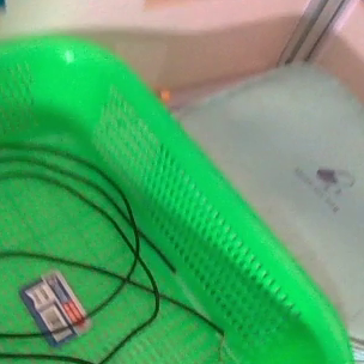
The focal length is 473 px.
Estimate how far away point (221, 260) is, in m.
0.38
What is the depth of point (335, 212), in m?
0.40
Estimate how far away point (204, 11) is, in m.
0.49
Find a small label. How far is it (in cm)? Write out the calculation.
Pixel: (54, 300)
Edges: (38, 281), (73, 336)
Size in the image = √((73 − 38)² + (336 − 281)²) = 65 px
Real size ≈ 5.2 cm
Depth = focal length × real size / size in the image = 473 × 5.2 / 65 = 37.8 cm
